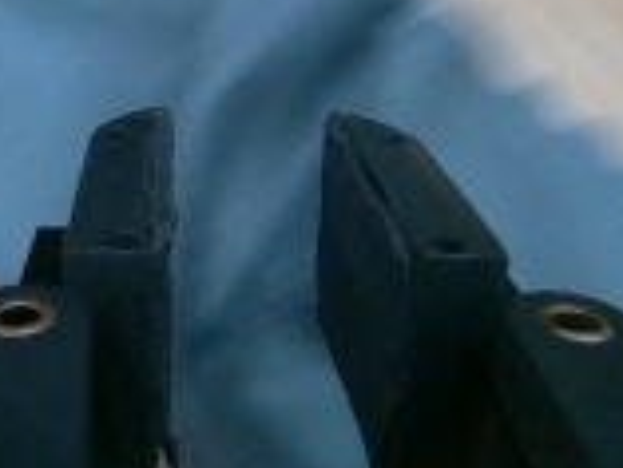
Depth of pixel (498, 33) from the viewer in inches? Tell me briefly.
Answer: The distance from the camera to pixel (498, 33) is 7.1 in.
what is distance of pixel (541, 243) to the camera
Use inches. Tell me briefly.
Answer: Pixel (541, 243) appears at a camera distance of 6.2 in.
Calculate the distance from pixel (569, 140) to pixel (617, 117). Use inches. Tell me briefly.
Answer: The estimated distance from pixel (617, 117) to pixel (569, 140) is 0.5 in.
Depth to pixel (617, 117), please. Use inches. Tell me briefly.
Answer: Pixel (617, 117) appears at a camera distance of 6.9 in.
